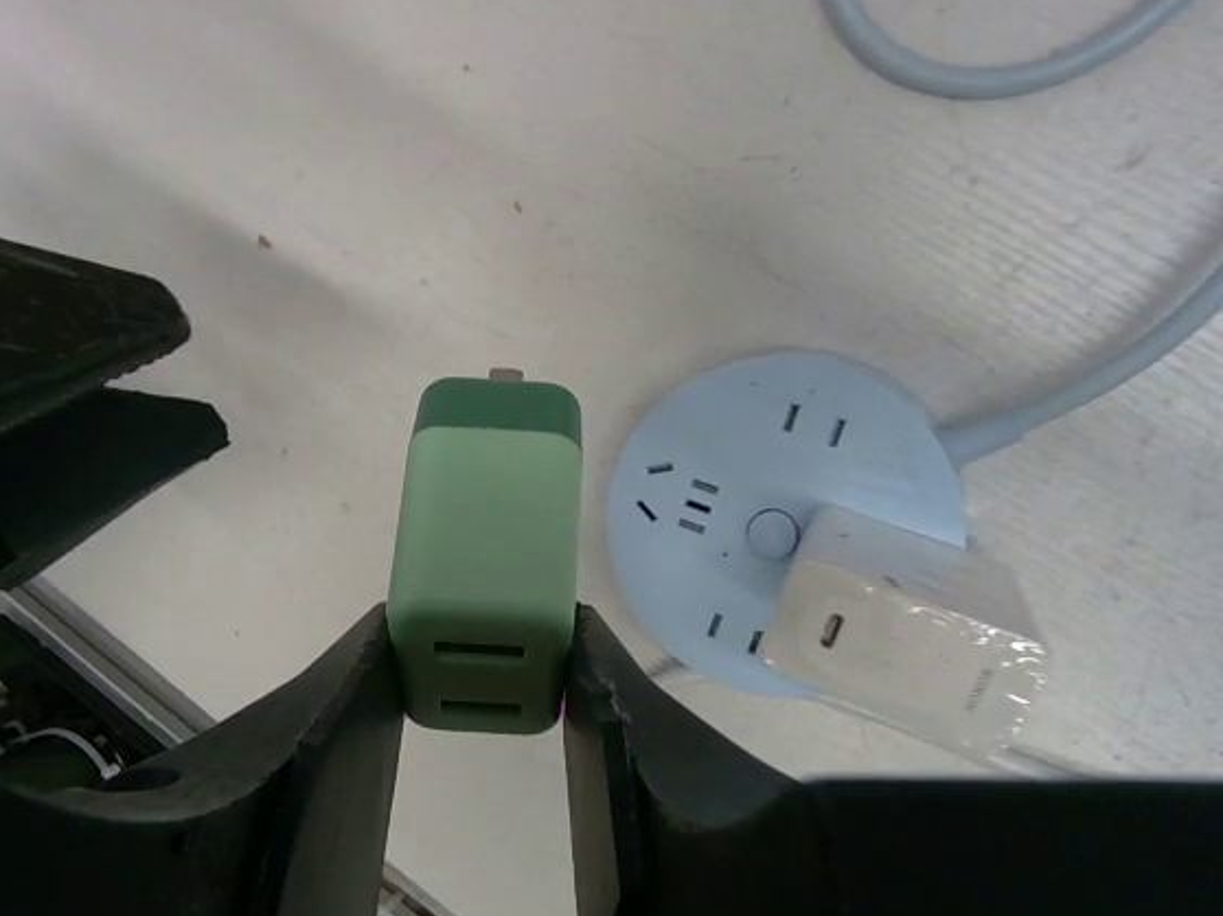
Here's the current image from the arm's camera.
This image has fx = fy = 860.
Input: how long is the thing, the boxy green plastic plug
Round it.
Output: ~6 cm
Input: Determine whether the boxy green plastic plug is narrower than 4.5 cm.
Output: Yes
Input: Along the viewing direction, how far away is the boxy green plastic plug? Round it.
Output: ~12 cm
